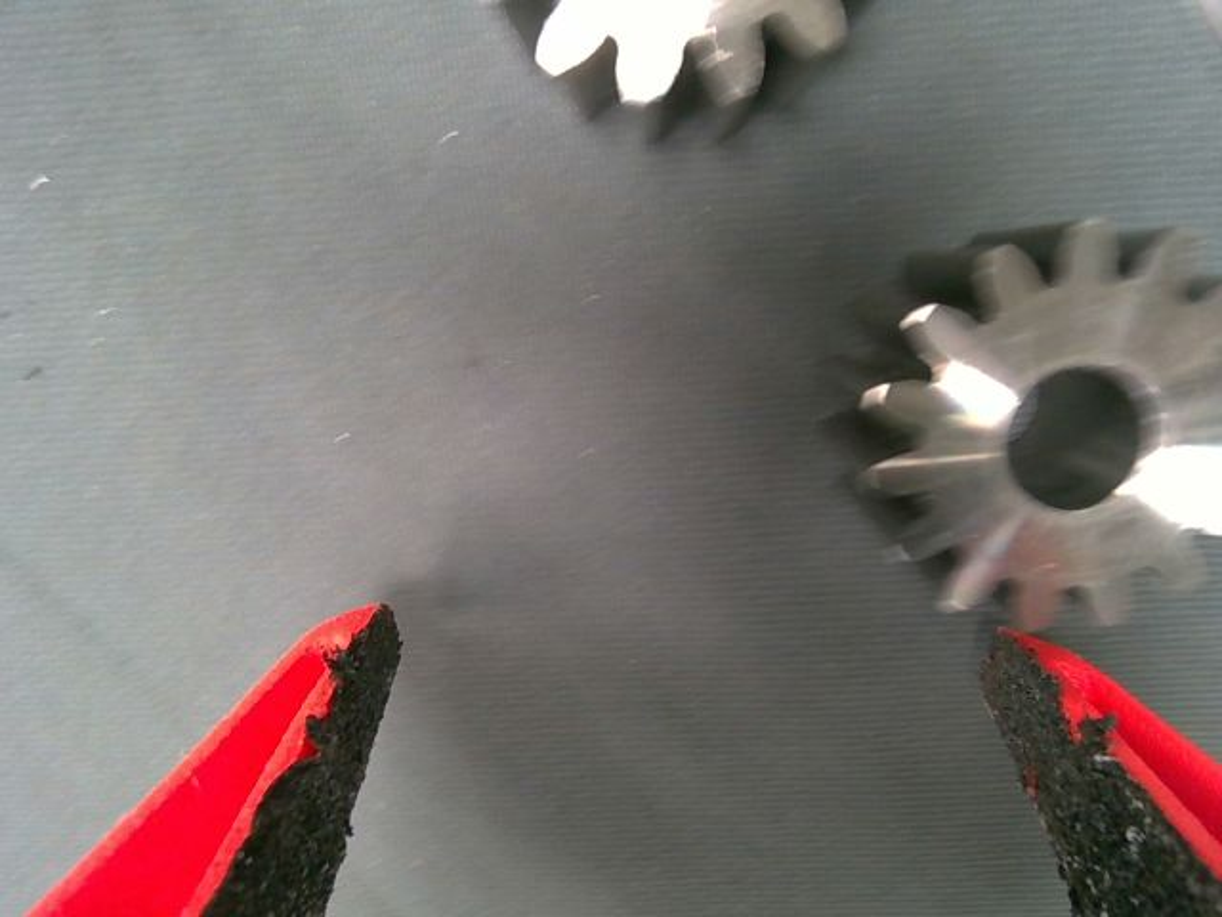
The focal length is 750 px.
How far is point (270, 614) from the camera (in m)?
0.108
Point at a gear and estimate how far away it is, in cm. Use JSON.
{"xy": [1131, 333], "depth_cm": 8.0}
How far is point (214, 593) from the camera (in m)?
0.107
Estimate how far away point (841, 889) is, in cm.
11.6
